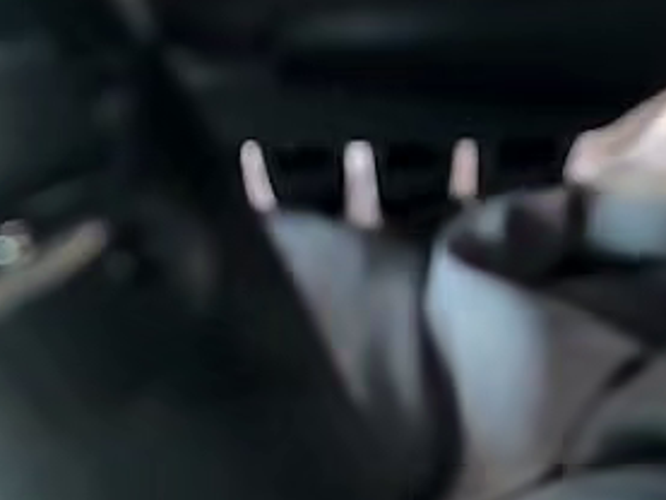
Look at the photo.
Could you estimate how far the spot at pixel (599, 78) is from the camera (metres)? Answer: About 0.071 metres
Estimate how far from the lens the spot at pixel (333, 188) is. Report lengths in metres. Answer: About 0.120 metres
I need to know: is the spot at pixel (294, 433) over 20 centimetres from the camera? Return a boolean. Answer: False
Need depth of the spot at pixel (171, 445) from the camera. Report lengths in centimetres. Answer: About 6.1 centimetres
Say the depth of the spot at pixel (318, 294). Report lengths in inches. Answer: About 4.2 inches
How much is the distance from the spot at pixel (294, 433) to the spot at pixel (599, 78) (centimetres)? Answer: About 4.6 centimetres
